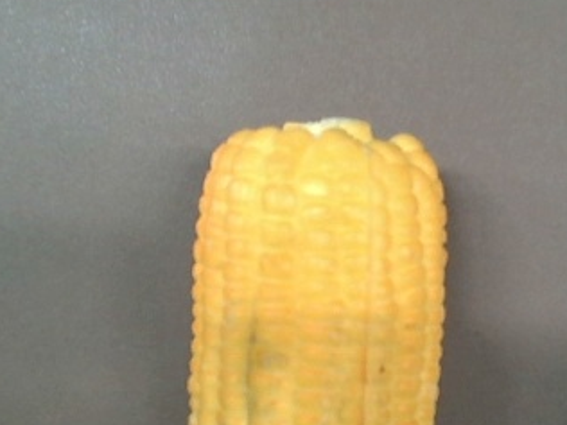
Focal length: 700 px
Operator: Range to the surface at x=148, y=124? Answer in centimeters.
Robot: 17.4 centimeters
Operator: Range to the surface at x=548, y=104? Answer in centimeters.
Robot: 16.0 centimeters
Operator: Range to the surface at x=153, y=228? Answer in centimeters.
Robot: 17.4 centimeters
